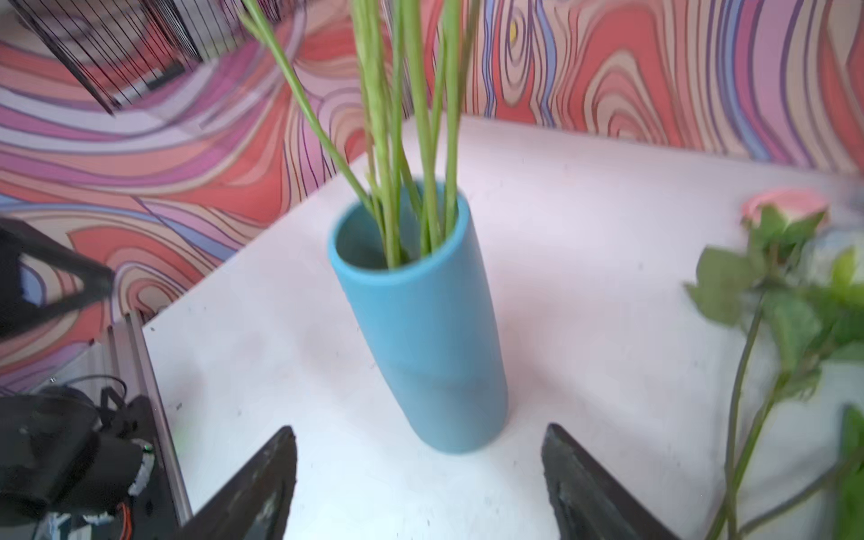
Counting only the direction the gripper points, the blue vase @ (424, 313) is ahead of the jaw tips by 59 millimeters.
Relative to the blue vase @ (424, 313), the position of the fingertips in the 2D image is lower.
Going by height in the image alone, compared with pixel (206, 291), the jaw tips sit lower.
